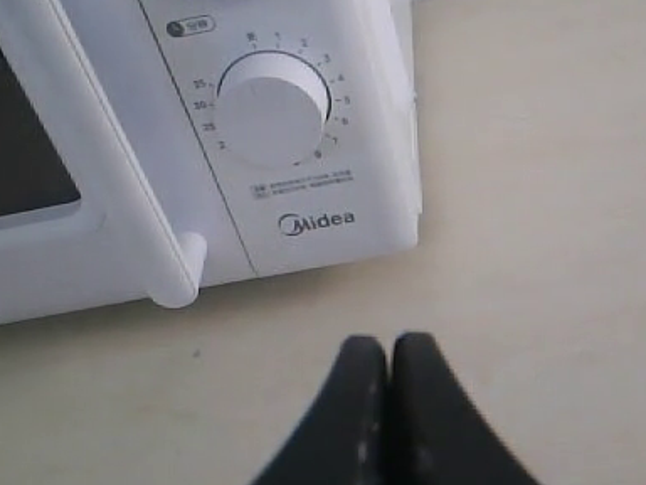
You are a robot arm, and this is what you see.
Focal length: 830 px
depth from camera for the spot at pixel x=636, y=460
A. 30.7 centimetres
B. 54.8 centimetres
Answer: A.
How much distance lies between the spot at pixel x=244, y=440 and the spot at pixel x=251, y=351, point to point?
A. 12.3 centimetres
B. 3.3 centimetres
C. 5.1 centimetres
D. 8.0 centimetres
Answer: C.
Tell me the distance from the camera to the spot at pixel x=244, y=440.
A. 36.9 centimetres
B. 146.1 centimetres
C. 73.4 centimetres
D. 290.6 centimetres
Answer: A.
